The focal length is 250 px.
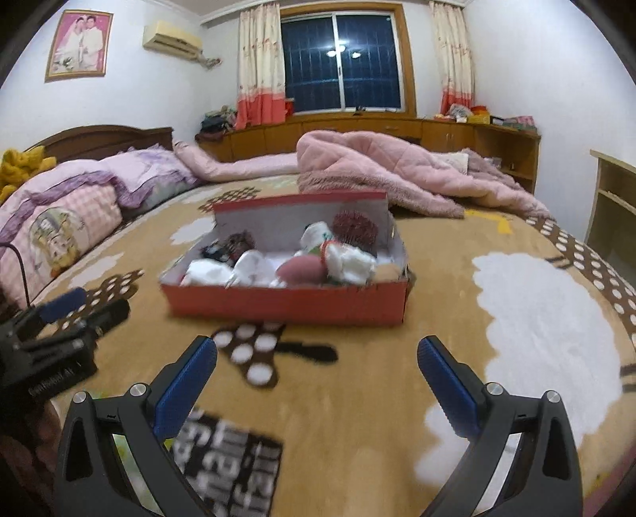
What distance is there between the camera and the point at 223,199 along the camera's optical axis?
79.7 centimetres

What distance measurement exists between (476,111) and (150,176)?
112.63 inches

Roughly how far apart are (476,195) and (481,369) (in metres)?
0.474

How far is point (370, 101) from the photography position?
227.8 cm

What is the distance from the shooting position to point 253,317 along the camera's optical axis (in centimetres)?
24.3

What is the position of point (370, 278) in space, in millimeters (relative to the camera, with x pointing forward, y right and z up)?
(204, 44, -10)

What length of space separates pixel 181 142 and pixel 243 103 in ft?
4.658

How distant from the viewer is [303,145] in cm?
54.6

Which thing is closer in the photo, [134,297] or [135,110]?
[134,297]

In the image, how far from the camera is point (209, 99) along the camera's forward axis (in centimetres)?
221.7

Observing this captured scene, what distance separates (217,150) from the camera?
221.9 cm

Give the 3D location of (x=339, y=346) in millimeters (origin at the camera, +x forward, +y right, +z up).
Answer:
(212, 19, -71)

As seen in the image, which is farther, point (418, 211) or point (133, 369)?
point (418, 211)

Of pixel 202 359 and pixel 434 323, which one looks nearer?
pixel 202 359

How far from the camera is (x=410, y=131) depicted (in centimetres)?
194.3

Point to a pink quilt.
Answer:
(398, 171)

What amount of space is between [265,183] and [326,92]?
215.9 centimetres

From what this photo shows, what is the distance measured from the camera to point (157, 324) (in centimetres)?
25.2
